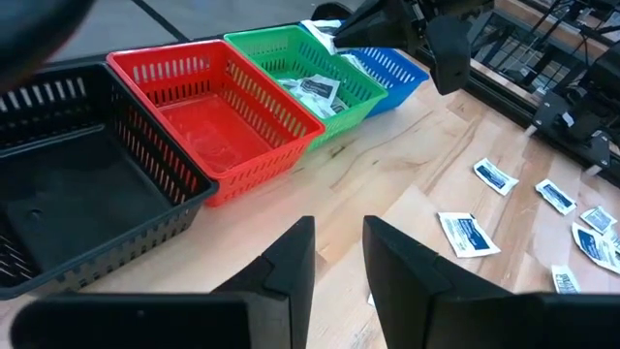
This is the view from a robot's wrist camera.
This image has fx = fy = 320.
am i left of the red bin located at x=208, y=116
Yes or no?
no
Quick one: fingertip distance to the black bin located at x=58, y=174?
approximately 22.7 cm
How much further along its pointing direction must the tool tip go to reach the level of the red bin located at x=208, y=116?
approximately 21.7 cm
